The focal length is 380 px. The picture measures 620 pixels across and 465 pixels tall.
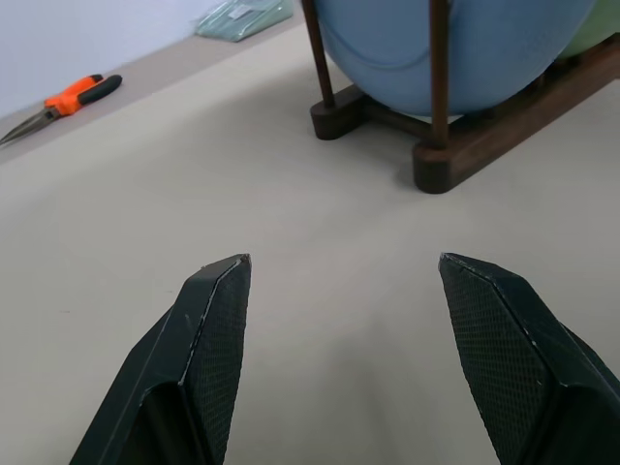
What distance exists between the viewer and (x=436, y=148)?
181 millimetres

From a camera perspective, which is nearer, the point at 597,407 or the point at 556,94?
the point at 597,407

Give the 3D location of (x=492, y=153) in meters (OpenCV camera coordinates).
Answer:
(0.092, -0.041, 0.191)

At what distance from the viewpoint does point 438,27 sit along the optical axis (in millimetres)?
146

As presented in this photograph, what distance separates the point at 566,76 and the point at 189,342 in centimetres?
24.3

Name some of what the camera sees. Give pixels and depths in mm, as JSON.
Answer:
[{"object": "blue plate", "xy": [455, 49], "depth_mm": 153}, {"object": "pale green packet", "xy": [243, 15], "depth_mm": 530}]

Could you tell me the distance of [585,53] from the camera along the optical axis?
222 mm

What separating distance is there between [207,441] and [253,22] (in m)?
0.545

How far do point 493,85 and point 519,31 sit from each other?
1.01 inches

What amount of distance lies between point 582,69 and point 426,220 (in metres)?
0.140

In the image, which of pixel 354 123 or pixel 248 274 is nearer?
pixel 248 274

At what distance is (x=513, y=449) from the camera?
2.69 inches

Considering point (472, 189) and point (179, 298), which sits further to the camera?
point (472, 189)

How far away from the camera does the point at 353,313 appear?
5.34 inches

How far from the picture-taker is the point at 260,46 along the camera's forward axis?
454 millimetres

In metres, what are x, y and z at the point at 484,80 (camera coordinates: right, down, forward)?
(0.075, -0.066, 0.162)

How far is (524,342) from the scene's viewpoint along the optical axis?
0.064m

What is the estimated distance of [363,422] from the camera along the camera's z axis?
104mm
